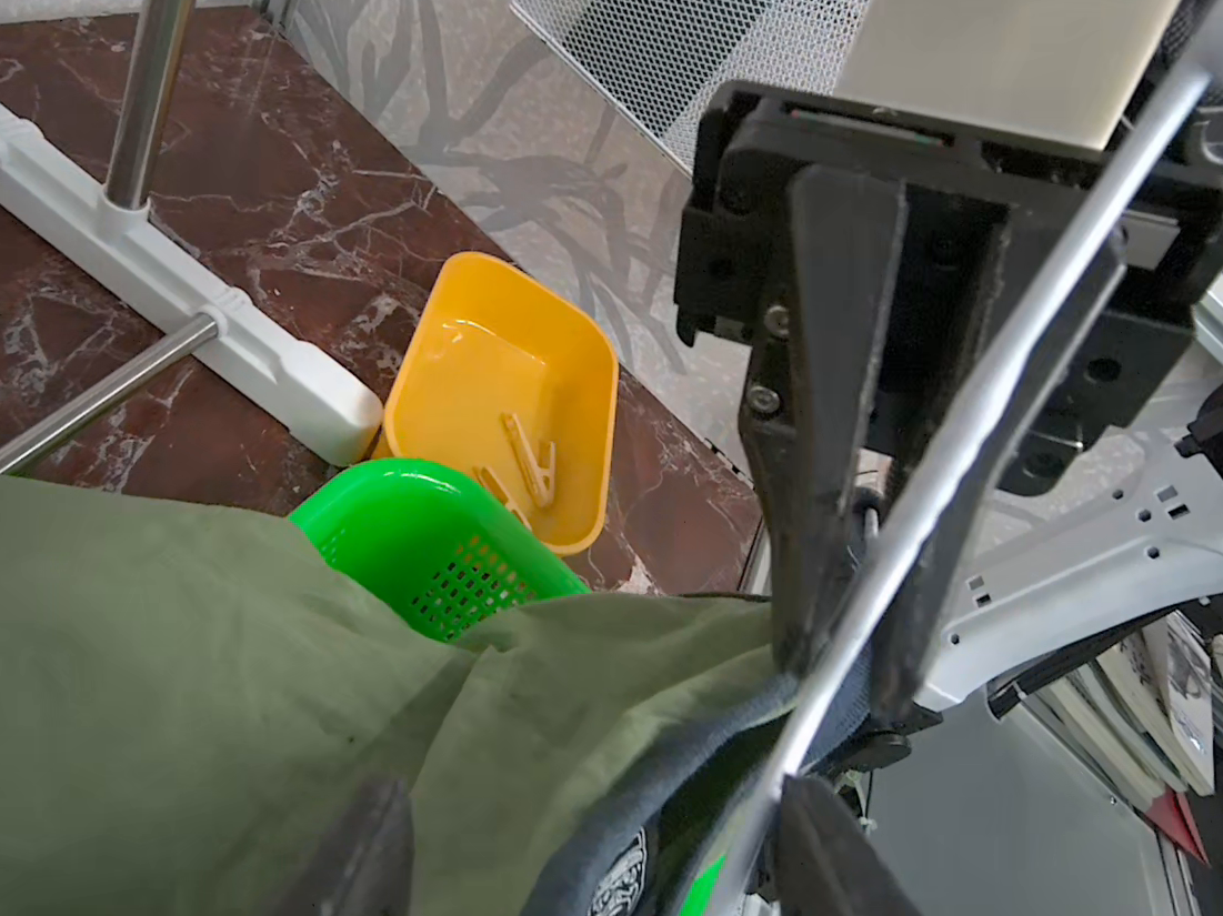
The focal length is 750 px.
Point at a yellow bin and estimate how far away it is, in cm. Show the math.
Pixel: (503, 401)
Opposite edges: (411, 343), (611, 451)
Size in pixels = √((611 - 411)² + (451 - 343)²) = 227 px
True size ≈ 18.0 cm
Depth = focal length · true size / size in pixels = 750 · 18.0 / 227 = 59.5 cm
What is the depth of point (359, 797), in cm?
8.2
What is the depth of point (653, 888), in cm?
9.4
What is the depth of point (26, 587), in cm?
26.8
